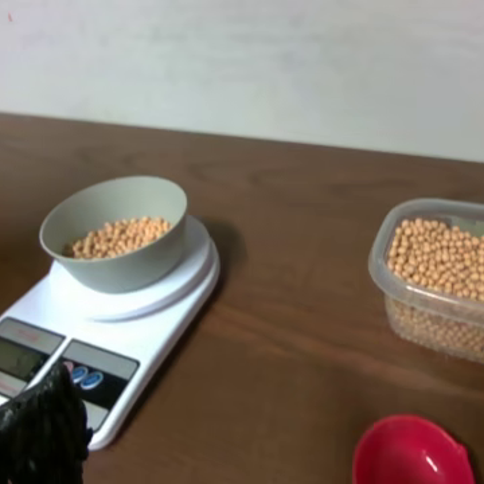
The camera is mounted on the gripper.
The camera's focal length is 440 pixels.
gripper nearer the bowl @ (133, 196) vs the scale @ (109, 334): the scale
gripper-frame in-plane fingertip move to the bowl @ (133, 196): 143 millimeters to the left, 63 millimeters down
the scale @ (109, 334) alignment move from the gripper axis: 137 millimeters to the left, 137 millimeters down
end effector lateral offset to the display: 218 millimeters to the left
